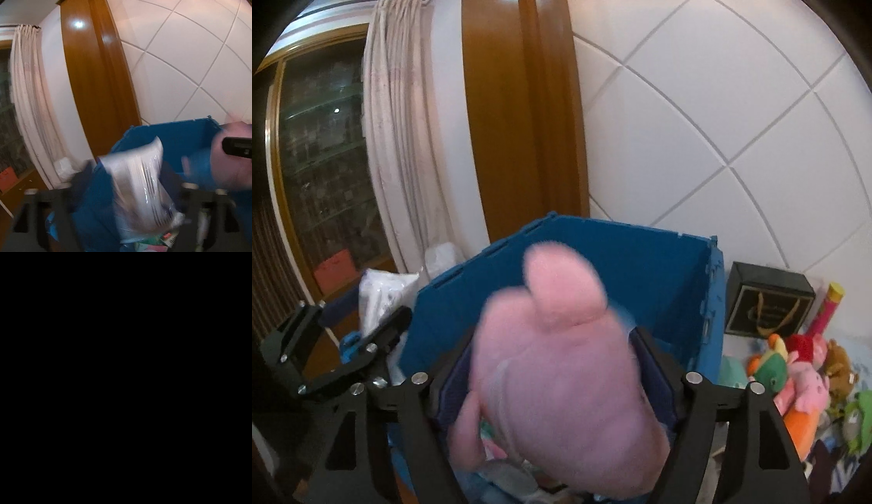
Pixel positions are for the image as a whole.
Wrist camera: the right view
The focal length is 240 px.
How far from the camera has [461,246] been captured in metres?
1.474

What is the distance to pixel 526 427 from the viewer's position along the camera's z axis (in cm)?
7.8

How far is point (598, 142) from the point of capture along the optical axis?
0.685 m

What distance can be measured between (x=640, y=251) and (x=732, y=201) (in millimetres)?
347

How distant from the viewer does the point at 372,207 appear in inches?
46.95

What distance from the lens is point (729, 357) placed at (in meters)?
0.371

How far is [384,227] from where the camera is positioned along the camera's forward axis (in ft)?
3.340

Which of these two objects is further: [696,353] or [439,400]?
[696,353]

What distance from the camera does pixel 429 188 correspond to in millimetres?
1228

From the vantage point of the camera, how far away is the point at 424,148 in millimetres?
1121

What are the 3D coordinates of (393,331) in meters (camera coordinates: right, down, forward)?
(-0.108, 0.043, 0.126)

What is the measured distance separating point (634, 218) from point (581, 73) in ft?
1.698

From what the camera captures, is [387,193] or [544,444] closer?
[544,444]

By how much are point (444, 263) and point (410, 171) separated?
55.4 cm

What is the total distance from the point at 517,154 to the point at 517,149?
0.056ft

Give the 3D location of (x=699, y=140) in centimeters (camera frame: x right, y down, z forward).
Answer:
(39.3, -34.5, 51.0)

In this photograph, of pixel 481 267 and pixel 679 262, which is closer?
pixel 481 267

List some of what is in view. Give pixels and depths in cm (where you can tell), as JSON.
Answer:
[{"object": "black box", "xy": [767, 298]}, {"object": "blue container", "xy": [659, 267], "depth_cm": 50.8}, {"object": "pink plush pig", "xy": [562, 365]}]
